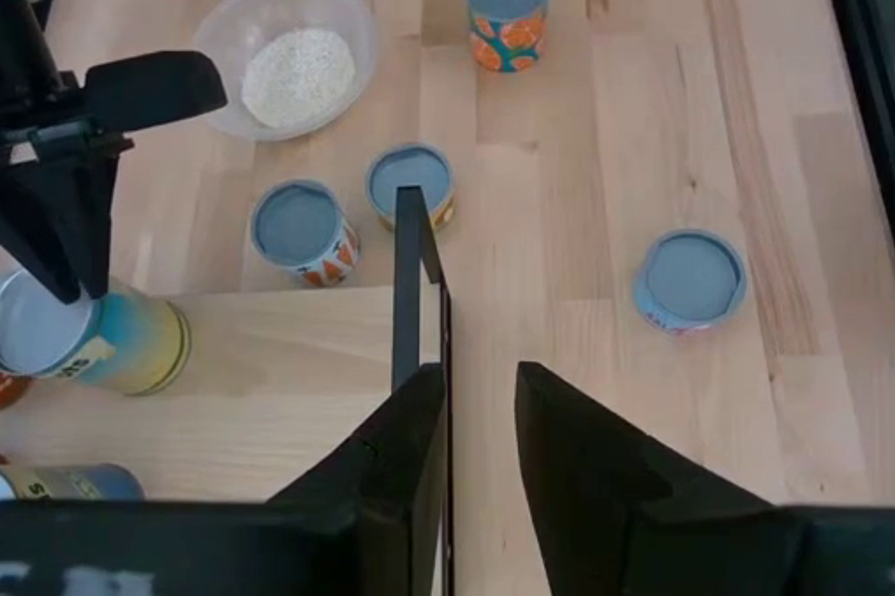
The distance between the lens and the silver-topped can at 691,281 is 14.7 in.
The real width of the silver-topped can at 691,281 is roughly 2.5 in.
